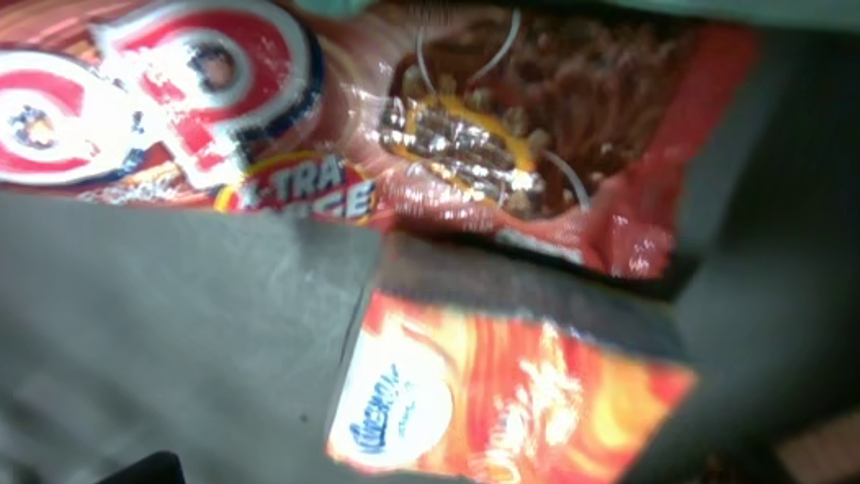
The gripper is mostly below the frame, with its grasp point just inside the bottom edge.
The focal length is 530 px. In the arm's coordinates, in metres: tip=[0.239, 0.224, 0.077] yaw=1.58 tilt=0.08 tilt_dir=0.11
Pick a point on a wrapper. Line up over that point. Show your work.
Wrapper: at (520, 376)
Spot straight below the gripper: (430, 399)
Offset right in the picture ≈ 0.018 m
Offset up in the picture ≈ 0.006 m
Picture right, in the arm's axes = (cos(yaw), sin(yaw)) = (cos(1.58), sin(1.58)) = (-0.009, 1.000)
Picture up, in the arm's axes = (-sin(yaw), cos(yaw)) = (-1.000, -0.009)
Move = offset right × picture right + offset up × picture up = 0.018 × (-0.009, 1.000) + 0.006 × (-1.000, -0.009) = (-0.006, 0.018) m
Target = tip + move = (0.239, 0.224) + (-0.006, 0.018) = (0.233, 0.242) m
Length of the move = √((-0.006)² + 0.018²) = 0.019 m
Lined up before moving (within 0.02 m)? 0.019 < 0.02, so yes
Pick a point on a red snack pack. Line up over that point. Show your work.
Red snack pack: at (506, 123)
Spot straight below the gripper: (430, 399)
Offset right in the picture ≈ 0.013 m
Offset up in the picture ≈ 0.056 m
Picture right, in the arm's axes = (cos(yaw), sin(yaw)) = (cos(1.58), sin(1.58)) = (-0.009, 1.000)
Picture up, in the arm's axes = (-sin(yaw), cos(yaw)) = (-1.000, -0.009)
Move = offset right × picture right + offset up × picture up = 0.013 × (-0.009, 1.000) + 0.056 × (-1.000, -0.009) = (-0.056, 0.012) m
Target = tip + move = (0.239, 0.224) + (-0.056, 0.012) = (0.183, 0.236) m
Length of the move = √((-0.056)² + 0.012²) = 0.057 m
Lined up before moving (within 0.02 m)? 0.057 ≥ 0.02, so no
